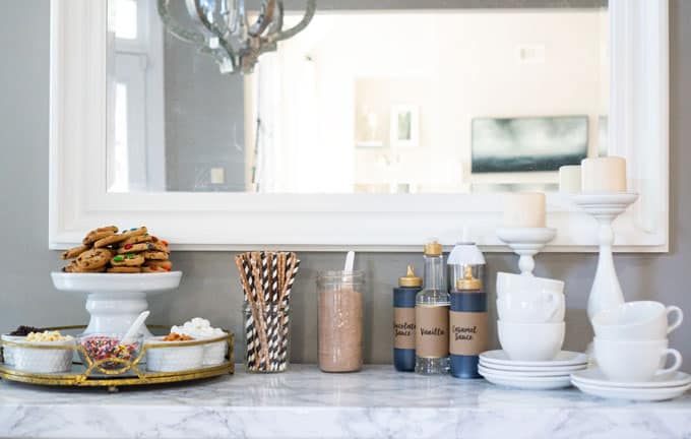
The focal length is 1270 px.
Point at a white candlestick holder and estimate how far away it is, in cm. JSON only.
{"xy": [606, 240], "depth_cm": 205.1}
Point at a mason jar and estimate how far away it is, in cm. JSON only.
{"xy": [340, 320], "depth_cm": 203.6}
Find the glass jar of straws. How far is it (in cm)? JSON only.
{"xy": [266, 308], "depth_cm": 204.3}
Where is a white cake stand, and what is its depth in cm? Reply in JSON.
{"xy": [115, 296], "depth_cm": 204.3}
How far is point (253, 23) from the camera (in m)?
2.17
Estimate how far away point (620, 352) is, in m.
1.83
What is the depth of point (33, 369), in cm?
191.8
